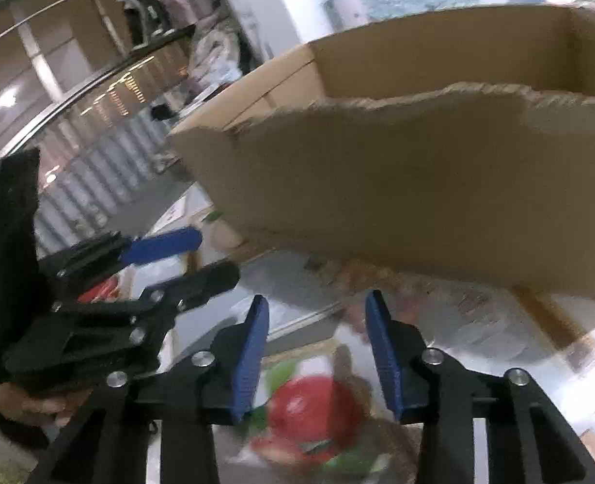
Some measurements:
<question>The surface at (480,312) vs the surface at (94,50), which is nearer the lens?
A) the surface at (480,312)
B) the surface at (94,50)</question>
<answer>A</answer>
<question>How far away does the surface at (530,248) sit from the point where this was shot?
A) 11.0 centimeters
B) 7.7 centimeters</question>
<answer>A</answer>
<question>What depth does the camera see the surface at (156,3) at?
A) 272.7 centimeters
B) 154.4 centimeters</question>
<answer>B</answer>
